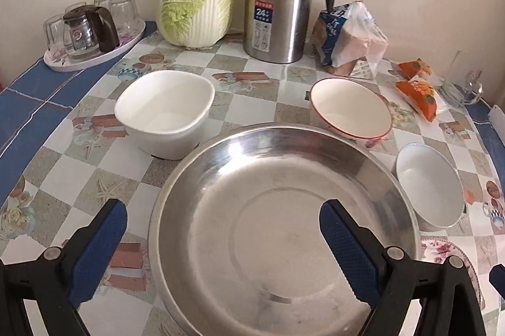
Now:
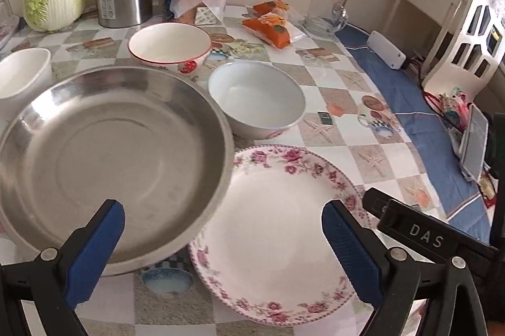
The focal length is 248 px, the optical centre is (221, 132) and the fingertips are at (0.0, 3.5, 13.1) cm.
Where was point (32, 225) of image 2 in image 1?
[199, 306]
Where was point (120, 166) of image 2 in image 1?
[310, 251]
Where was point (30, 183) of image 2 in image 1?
[195, 251]
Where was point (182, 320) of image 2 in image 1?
out of view
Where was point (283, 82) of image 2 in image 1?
[446, 171]
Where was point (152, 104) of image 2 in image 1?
[337, 179]
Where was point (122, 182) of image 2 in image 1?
[312, 270]
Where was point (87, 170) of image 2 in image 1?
[273, 250]
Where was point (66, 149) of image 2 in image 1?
[243, 217]
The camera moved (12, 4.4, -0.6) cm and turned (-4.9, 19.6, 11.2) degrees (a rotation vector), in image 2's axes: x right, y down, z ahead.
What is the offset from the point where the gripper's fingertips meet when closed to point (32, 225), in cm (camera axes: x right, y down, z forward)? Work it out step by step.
In image 1: (199, 306)
Lens distortion: too large to triangulate
Estimated depth ~ 15.3 cm
Right of the camera ~ -15.9 cm
Down from the camera ~ 7.8 cm
From the fingertips = (right, down, depth) - fingertips = (-15.9, 7.8, 15.3) - (0.0, 3.5, 13.1) = (-15.9, 4.3, 2.2) cm
Between the fingers? no
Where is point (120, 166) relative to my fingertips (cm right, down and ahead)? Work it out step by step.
In image 1: (310, 251)
Lens distortion: too large to triangulate
Estimated depth ~ 22.1 cm
Right of the camera ~ -9.6 cm
Down from the camera ~ 3.2 cm
From the fingertips = (right, down, depth) - fingertips = (-9.6, 3.2, 22.1) - (0.0, 3.5, 13.1) = (-9.6, -0.3, 9.0) cm
Between the fingers? no
